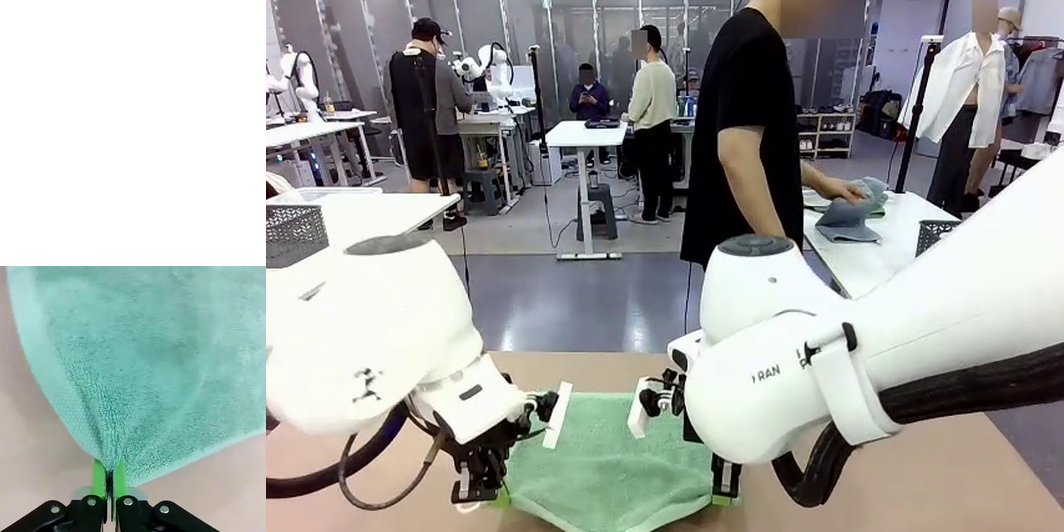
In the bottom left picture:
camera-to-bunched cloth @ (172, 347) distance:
170 mm
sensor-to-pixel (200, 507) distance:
271 mm
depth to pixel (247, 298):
173 mm
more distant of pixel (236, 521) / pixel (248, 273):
Pixel (236, 521)
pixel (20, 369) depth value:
177 mm
